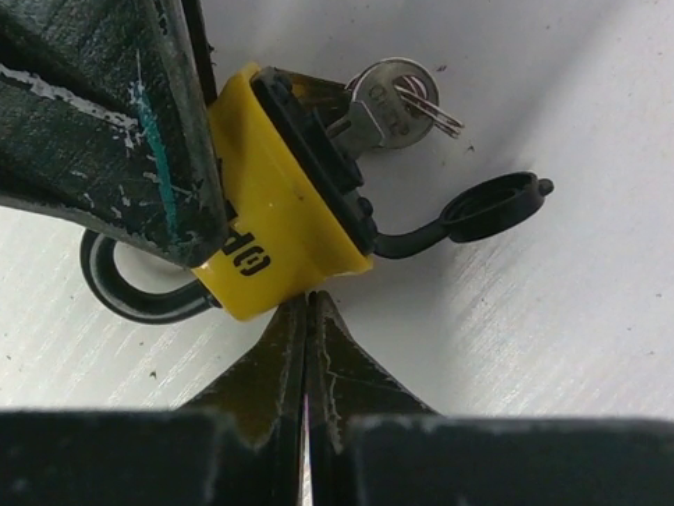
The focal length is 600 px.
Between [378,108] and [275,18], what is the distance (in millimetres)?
35

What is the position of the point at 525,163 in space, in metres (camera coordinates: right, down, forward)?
(0.046, -0.022, 0.147)

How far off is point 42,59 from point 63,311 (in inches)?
3.60

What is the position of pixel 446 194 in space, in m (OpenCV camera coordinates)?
(0.027, -0.014, 0.149)

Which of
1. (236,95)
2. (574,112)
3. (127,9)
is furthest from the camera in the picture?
(574,112)

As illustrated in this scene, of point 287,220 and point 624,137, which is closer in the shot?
point 287,220

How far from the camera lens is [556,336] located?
15.1 centimetres

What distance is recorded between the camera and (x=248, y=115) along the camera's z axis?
113mm

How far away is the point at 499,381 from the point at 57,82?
120mm

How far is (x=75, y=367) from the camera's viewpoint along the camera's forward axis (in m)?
0.158

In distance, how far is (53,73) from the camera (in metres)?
0.084

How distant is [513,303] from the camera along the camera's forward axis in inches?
5.93

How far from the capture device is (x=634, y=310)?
0.150 m

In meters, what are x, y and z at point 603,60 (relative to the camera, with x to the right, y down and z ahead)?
(0.063, -0.046, 0.144)

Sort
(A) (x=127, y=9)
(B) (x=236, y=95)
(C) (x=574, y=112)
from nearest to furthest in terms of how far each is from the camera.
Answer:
1. (A) (x=127, y=9)
2. (B) (x=236, y=95)
3. (C) (x=574, y=112)

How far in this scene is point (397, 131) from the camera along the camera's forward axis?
140 millimetres

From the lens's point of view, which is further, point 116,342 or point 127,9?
point 116,342

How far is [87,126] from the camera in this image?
0.299ft

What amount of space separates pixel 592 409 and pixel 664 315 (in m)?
0.029

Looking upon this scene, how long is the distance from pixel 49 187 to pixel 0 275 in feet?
0.243

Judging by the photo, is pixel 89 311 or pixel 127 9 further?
pixel 89 311

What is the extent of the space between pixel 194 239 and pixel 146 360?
0.199ft

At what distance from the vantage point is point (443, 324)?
15.2 cm
